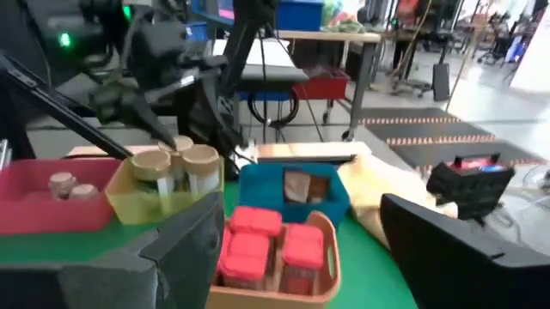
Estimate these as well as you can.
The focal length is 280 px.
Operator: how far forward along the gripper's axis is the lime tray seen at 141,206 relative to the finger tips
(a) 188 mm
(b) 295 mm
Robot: b
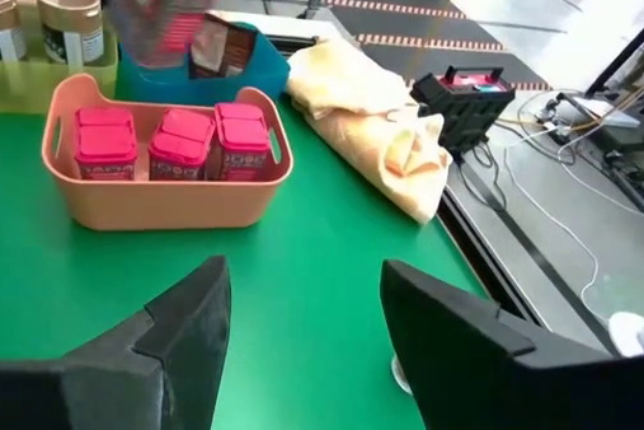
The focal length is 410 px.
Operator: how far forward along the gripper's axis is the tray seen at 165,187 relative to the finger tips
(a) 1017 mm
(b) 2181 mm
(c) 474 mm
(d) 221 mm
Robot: d
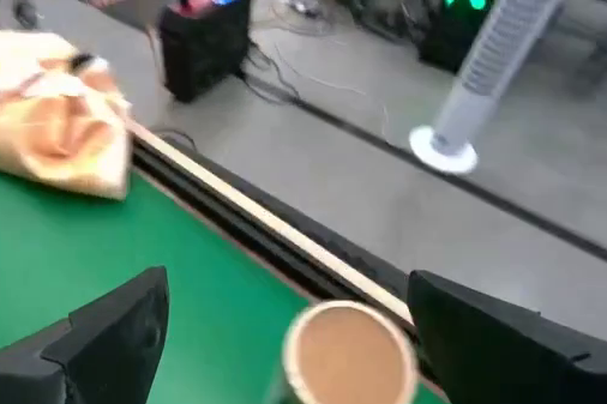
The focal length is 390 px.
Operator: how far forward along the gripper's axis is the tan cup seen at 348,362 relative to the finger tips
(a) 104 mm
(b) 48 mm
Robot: b
